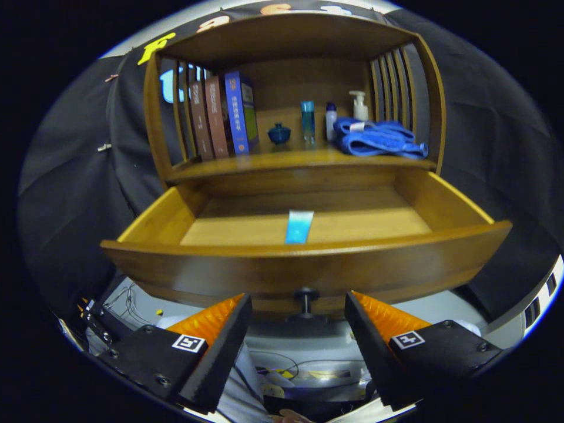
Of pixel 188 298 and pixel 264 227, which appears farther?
pixel 264 227

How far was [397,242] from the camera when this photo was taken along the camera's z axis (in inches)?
4.91

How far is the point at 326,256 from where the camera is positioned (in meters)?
0.13

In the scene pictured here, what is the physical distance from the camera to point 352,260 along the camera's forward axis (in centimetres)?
13.2

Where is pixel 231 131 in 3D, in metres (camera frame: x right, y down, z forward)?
(-0.133, -0.235, 0.446)

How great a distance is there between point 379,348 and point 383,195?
0.43 meters

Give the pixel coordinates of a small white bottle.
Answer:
(331, 120)

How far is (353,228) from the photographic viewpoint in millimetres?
321

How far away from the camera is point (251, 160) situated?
0.37m

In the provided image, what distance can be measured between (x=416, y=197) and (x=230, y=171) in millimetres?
369

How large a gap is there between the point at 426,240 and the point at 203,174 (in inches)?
13.64

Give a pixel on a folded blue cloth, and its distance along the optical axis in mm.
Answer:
(382, 139), 303 mm

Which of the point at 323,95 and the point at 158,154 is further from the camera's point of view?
the point at 323,95

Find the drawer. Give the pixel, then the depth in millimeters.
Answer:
(305, 277), 145 millimeters

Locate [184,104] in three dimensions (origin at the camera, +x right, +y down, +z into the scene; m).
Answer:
(-0.251, -0.308, 0.364)

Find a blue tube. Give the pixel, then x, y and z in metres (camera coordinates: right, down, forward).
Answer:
[299, 227], at (0.031, 0.031, 0.328)

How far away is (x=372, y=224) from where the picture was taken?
1.056 ft

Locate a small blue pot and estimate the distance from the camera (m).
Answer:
(278, 134), 0.486 m

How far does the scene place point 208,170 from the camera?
33.9 centimetres

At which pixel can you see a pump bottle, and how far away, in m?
(359, 106), 0.434 m

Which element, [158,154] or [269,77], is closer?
[158,154]

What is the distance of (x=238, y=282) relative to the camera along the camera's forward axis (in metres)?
0.16

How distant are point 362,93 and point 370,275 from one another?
548 mm
